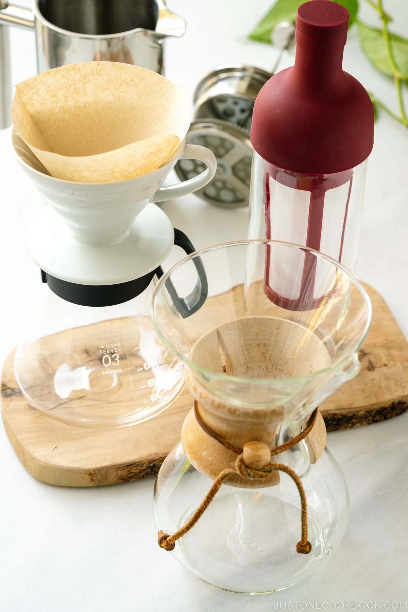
The camera sees the leather cord tie at a depth of 26.3 in.
The depth at the white ceramic pour-over dripper is 26.4 in.
Looking through the camera, the glass carafe bottom at (251, 525) is about 28.8 in away.
